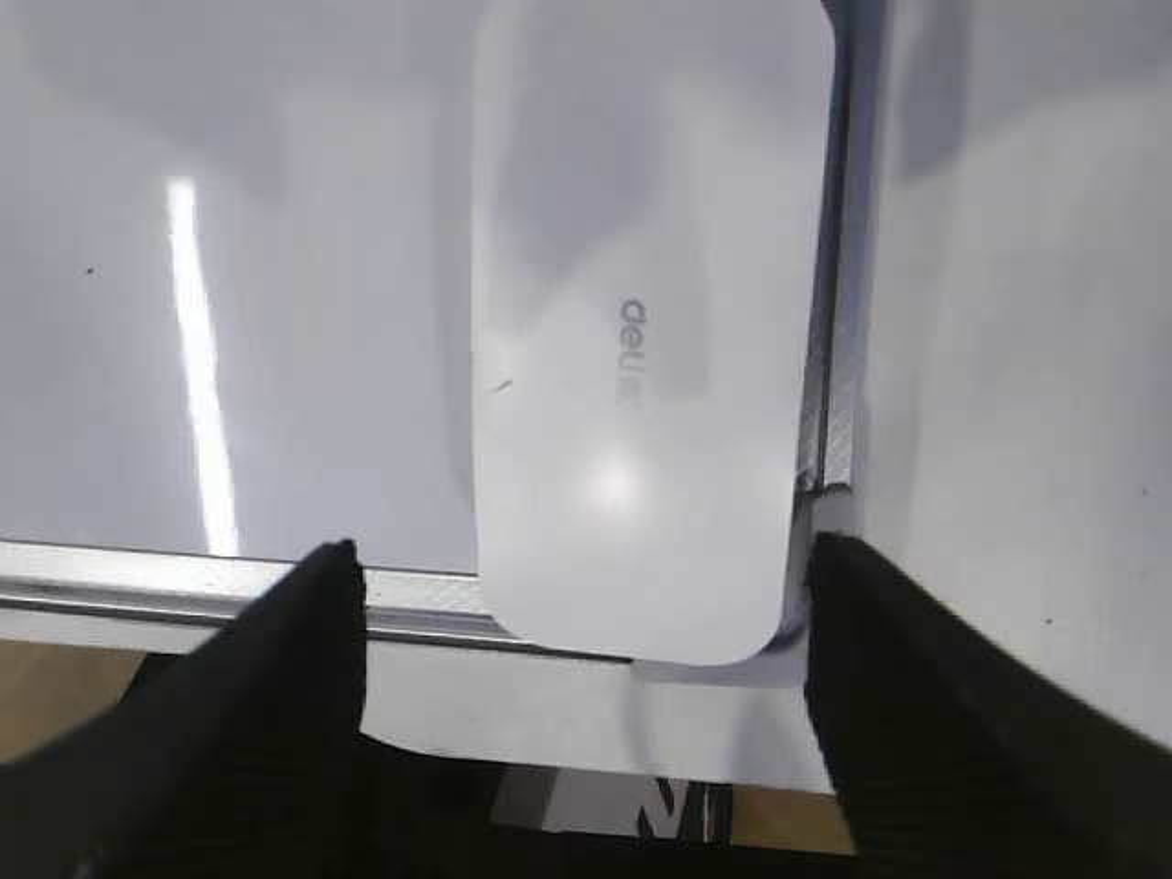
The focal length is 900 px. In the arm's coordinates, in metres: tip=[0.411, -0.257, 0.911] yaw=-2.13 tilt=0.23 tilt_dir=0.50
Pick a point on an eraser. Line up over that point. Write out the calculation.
Eraser: at (643, 332)
Going straight down, the gripper lands at: (629, 458)
Error right in the image ~ 0.002 m
Error up in the image ~ 0.025 m
Image right, in the arm's axes = (cos(yaw), sin(yaw)) = (cos(-2.13), sin(-2.13)) = (-0.531, -0.848)
Image up, in the arm's axes = (-sin(yaw), cos(yaw)) = (0.848, -0.531)
Move = error right * image right + error up * image up = 0.002 * (-0.531, -0.848) + 0.025 * (0.848, -0.531) = (0.020, -0.015) m
Goal = tip + move = (0.411, -0.257) + (0.020, -0.015) = (0.431, -0.272) m
Length of the move = sqrt(0.020**2 + (-0.015)**2) = 0.025 m
Already lined up (within 0.02 m)? 0.025 >= 0.02, so no
